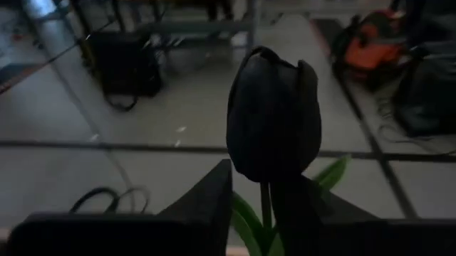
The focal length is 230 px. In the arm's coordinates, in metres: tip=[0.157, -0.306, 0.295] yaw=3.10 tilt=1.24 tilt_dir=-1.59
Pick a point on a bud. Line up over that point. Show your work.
Bud: pixel (275, 121)
Where the gripper would land: (252, 168)
Error right in the image ≈ 0.008 m
Error up in the image ≈ -0.007 m (measured parallel to the ground, though from here the point appears above the landing spot)
Image right, in the arm's axes = (cos(yaw), sin(yaw)) = (cos(3.10), sin(3.10)) = (-0.999, 0.042)
Image up, in the arm's axes = (-sin(yaw), cos(yaw)) = (-0.042, -0.999)
Move = error right × image right + error up × image up = 0.008 × (-0.999, 0.042) + (-0.007) × (-0.042, -0.999) = (-0.008, 0.007) m
Target = tip + move = (0.157, -0.306) + (-0.008, 0.007) = (0.149, -0.299) m
Length of the move = √((-0.008)² + 0.007²) = 0.011 m
Lined up already (within 0.02 m)? 0.011 < 0.02, so yes
